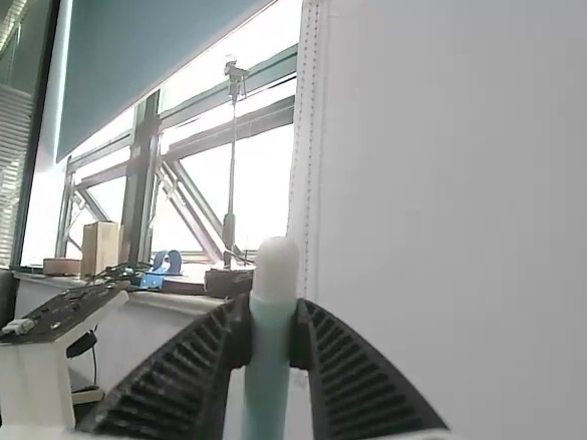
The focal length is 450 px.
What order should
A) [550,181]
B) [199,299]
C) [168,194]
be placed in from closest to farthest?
[550,181], [199,299], [168,194]

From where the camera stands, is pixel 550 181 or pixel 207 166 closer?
pixel 550 181

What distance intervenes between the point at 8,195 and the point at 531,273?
243.1 centimetres

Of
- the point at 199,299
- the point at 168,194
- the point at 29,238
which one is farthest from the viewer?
the point at 29,238

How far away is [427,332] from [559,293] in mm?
156

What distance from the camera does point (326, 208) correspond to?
712mm

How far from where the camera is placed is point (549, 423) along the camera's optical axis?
1.436 feet

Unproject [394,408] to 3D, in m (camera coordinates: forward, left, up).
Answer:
(0.086, -0.019, -0.036)

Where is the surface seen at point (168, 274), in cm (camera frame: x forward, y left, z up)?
(117.1, 32.2, -13.9)

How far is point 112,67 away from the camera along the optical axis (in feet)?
4.830

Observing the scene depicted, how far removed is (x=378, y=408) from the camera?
3.40 inches

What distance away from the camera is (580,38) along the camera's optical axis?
1.553 ft

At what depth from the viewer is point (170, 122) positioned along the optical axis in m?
1.409

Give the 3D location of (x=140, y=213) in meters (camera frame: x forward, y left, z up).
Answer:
(1.499, 0.501, 0.020)

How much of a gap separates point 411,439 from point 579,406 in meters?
0.451

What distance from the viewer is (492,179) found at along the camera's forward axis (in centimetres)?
51.8

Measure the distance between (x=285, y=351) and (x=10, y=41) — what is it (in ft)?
9.034

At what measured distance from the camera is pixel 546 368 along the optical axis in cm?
44.8

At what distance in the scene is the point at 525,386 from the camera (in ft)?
1.505

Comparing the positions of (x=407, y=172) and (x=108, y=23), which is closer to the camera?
(x=407, y=172)

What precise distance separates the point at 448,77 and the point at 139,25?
1059mm

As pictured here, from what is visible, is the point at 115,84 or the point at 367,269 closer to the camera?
the point at 367,269

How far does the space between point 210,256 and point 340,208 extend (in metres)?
0.572
